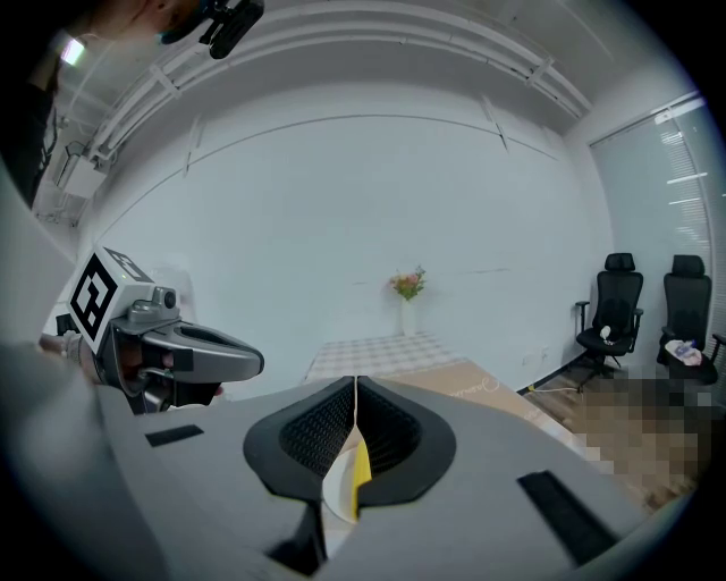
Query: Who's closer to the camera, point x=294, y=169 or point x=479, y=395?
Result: Point x=479, y=395.
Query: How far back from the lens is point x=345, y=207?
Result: About 88.0 cm.
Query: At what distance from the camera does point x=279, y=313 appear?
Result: About 91.5 cm.
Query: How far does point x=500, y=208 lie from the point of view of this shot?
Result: About 88.9 cm.
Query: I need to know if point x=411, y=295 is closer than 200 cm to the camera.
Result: Yes.
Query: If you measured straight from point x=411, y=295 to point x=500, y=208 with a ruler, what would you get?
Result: About 89.6 cm.
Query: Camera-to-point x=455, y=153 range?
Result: About 86.2 cm.
